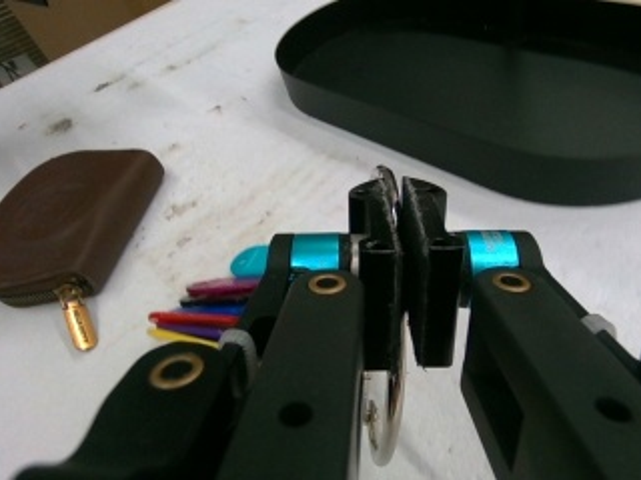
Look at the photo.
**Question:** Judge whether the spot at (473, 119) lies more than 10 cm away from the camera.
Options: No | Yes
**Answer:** Yes

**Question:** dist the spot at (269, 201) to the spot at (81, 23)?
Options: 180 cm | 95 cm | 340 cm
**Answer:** 180 cm

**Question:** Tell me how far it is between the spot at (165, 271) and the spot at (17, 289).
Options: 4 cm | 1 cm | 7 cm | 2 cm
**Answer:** 7 cm

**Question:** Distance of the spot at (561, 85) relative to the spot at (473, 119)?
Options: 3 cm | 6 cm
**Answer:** 6 cm

